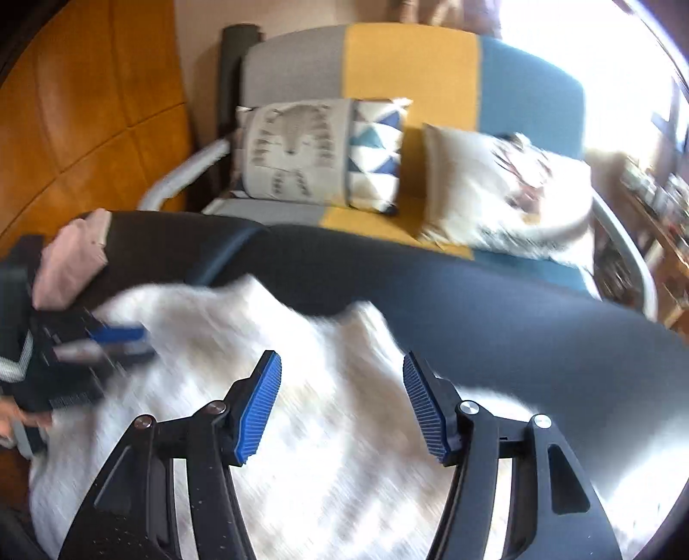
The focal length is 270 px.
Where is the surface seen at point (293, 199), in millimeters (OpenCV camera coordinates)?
(-130, -248, 712)

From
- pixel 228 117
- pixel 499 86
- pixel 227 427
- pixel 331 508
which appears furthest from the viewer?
pixel 228 117

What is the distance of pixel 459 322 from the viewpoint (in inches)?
8.96

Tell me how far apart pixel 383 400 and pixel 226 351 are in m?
0.117

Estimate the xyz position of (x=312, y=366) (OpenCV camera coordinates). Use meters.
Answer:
(-0.019, 0.055, 0.178)

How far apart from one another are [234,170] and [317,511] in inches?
33.29

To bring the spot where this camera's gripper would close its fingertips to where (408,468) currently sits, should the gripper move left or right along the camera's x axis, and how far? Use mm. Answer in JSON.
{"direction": "right", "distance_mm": 41}

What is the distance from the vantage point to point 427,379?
0.294 ft

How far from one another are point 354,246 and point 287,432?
21.3 cm

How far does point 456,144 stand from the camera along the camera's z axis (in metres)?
0.522

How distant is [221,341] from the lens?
0.185 meters

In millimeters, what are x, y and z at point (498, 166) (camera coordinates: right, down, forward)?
(369, -282, 489)

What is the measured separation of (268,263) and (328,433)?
7.87 inches

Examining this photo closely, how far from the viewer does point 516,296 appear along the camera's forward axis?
0.799 ft

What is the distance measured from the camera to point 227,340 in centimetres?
18.5

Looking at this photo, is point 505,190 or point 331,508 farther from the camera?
point 505,190

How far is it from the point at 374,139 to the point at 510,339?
22.04 inches

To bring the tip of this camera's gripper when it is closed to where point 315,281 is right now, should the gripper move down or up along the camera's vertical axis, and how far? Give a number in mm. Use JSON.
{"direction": "up", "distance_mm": 43}

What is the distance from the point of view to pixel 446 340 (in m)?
0.216

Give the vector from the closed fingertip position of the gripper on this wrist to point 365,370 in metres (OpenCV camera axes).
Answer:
(0.016, 0.020, 0.044)

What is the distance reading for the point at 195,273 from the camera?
0.942ft

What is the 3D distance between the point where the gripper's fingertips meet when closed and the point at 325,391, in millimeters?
51

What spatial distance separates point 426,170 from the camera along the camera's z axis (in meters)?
0.634

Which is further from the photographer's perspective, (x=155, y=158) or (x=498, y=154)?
(x=155, y=158)

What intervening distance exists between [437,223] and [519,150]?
0.312m

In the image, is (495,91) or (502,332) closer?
(502,332)

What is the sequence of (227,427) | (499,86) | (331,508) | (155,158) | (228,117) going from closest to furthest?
1. (227,427)
2. (331,508)
3. (499,86)
4. (228,117)
5. (155,158)
